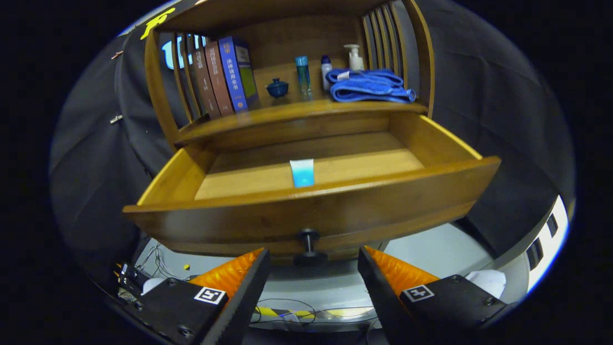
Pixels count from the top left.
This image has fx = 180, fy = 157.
Which one's further back, the countertop at 299,112 or the dark drawer knob at 308,247?
A. the countertop
B. the dark drawer knob
A. the countertop
Distance from the folded blue towel at 368,85 to the countertop at 299,112?
A. 32 centimeters
B. 16 centimeters
B. 16 centimeters
Are the camera and point 313,208 less than 11 centimeters apart?
A. Yes
B. No
B. No
Please identify which of the folded blue towel at 368,85 and the pump bottle at 354,57 is nearest the camera.
A. the folded blue towel
B. the pump bottle
A. the folded blue towel
What's the camera depth reading for the blue lidded pot at 277,88?
A. 47 centimeters
B. 21 centimeters
A. 47 centimeters
